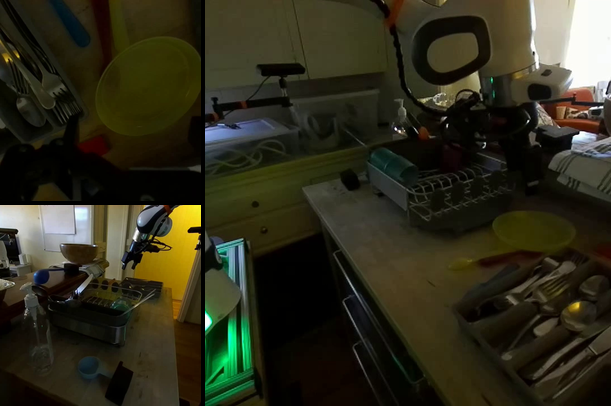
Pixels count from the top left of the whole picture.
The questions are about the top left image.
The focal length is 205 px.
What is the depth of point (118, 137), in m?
0.420
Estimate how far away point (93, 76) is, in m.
0.333
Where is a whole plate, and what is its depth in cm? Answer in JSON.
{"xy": [149, 86], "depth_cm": 35.6}
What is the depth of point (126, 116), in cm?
38.8
